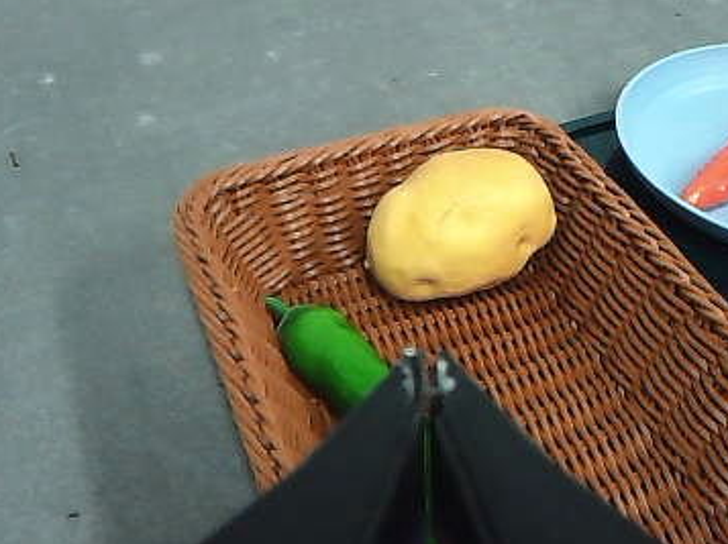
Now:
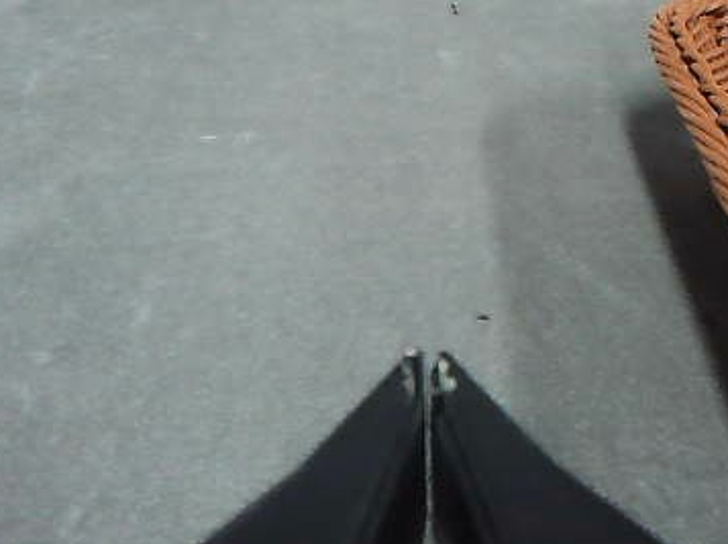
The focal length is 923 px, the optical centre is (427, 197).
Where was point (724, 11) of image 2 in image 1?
[237, 187]
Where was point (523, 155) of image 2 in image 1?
[95, 327]
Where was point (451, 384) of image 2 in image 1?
on the gripper
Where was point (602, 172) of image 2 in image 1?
[167, 328]
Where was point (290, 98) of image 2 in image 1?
out of view
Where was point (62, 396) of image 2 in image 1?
out of view
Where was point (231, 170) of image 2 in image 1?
out of view
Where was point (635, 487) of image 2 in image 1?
out of view
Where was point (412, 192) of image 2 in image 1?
out of view
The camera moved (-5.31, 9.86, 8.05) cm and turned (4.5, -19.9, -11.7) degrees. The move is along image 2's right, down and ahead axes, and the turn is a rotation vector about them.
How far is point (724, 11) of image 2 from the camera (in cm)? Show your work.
Match in image 1: (237, 187)
Lens distortion: small
With the camera's turn undone = (237, 187) rotated by (-4.5, 19.9, 11.7) degrees = (557, 254)
Parallax in y = 254 - 11 = 243 px
Pixels from centre = 254 - 197 = 57 px
Depth = (focal length · move down - pixels from centre · move ahead) / parallax = (923 · 9.86 - 57 · 8.05) / 243 = (9100.78 - 458.85) / 243 = 8641.93 / 243 = 35.6 cm
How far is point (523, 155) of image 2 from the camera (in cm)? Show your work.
Match in image 1: (95, 327)
Lens distortion: small
With the camera's turn undone = (95, 327) rotated by (-4.5, 19.9, 11.7) degrees = (400, 356)
Parallax in y = 356 - 155 = 201 px
Pixels from centre = 356 - 197 = 159 px
Depth = (focal length · move down - pixels from centre · move ahead) / parallax = (923 · 9.86 - 159 · 8.05) / 201 = (9100.78 - 1279.95) / 201 = 7820.83 / 201 = 38.9 cm
